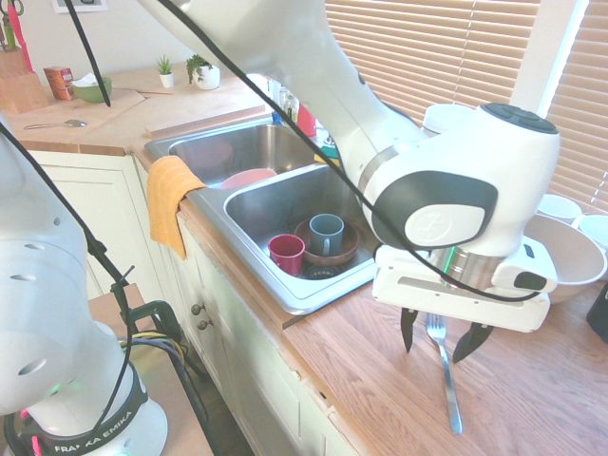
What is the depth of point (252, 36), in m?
0.22
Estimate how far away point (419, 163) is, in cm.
31.5
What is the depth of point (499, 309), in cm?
43.5
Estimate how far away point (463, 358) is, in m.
0.51
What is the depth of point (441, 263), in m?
0.41
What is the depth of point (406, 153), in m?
0.33
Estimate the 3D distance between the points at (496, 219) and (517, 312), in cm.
15.2
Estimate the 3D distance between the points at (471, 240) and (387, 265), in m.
0.13
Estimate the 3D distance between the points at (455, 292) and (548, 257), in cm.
10.4
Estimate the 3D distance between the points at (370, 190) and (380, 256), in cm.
14.5
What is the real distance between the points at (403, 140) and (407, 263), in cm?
15.2
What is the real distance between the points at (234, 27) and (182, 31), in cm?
3.5
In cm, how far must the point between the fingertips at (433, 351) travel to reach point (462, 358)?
3.8
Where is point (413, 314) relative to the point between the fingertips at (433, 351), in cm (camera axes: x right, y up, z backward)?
-4.2, 6.2, 4.5
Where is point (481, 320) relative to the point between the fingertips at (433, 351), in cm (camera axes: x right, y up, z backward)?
3.0, 6.3, 8.0
